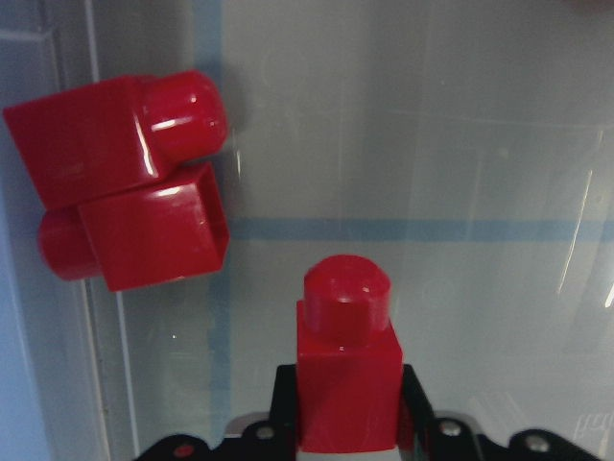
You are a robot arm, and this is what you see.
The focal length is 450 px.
Question: Quick one: how much further out is the spot at pixel 11,375 than the small red block near 346,376, in cm? Leave out the unit.
Answer: 4.1

Question: From the camera, how far is the spot at pixel 535,389, in cm? Leave out the unit.
Answer: 25.3

Question: I want to know how far the spot at pixel 179,47 is from the camera. Use cm. Leave out the unit.
Answer: 17.0

Question: need distance the small red block near 346,376 to the spot at pixel 52,111
Use cm. Leave out the unit.
Answer: 12.1

Question: How far back from the lens is the spot at pixel 426,40, in cm? Leave out the unit.
Answer: 17.9

Question: What's the distance to the spot at pixel 121,156 from the camera position, in cm? Leave out the unit.
Answer: 14.5

